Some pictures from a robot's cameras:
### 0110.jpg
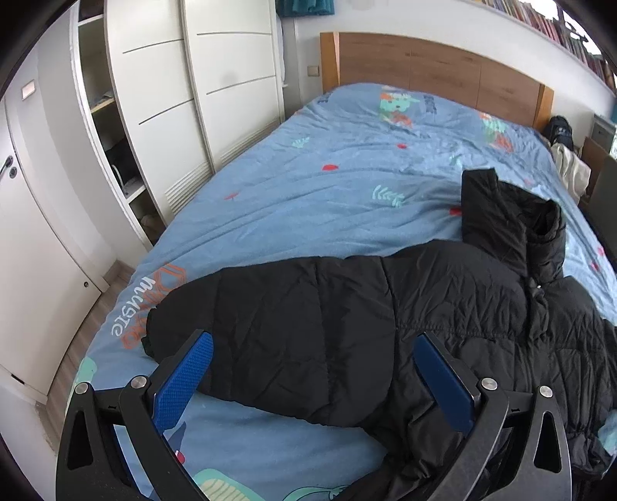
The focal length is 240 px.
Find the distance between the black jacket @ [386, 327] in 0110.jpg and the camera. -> 0.262 metres
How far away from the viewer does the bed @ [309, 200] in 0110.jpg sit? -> 0.498 metres
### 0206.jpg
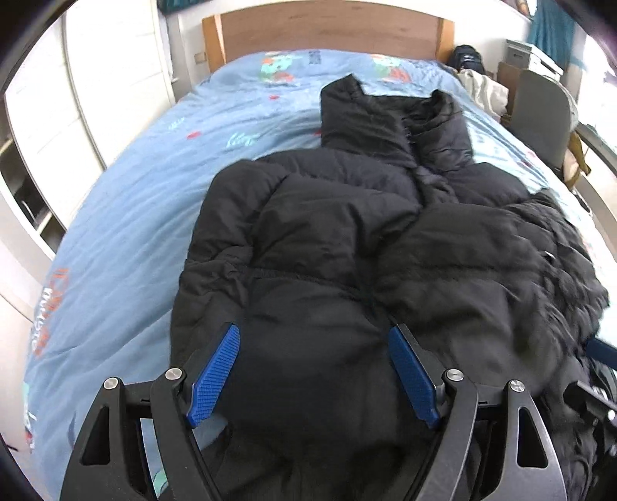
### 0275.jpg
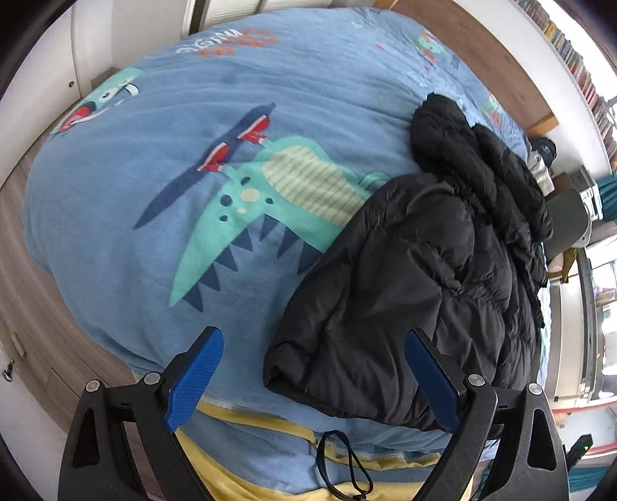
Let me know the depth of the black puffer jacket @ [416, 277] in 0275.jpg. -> 0.208 metres
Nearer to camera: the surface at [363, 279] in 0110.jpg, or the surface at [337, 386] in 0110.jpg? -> the surface at [337, 386] in 0110.jpg
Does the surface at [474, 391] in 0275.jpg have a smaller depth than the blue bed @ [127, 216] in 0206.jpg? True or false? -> true
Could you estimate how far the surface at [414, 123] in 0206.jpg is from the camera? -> 0.326 metres
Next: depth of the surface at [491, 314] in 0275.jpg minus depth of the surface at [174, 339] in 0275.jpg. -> 0.069 metres
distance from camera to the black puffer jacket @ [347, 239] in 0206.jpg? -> 0.166 metres
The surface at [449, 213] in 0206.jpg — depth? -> 0.153 metres
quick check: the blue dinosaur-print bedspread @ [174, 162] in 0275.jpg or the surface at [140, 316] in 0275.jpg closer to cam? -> the surface at [140, 316] in 0275.jpg
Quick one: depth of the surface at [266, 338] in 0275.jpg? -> 0.195 metres
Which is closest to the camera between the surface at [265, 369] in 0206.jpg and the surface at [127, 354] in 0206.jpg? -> the surface at [265, 369] in 0206.jpg
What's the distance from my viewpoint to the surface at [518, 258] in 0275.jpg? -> 0.320 metres
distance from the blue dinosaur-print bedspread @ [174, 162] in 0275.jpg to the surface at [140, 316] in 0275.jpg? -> 0.155 metres
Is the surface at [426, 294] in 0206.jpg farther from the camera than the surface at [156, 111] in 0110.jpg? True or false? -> false
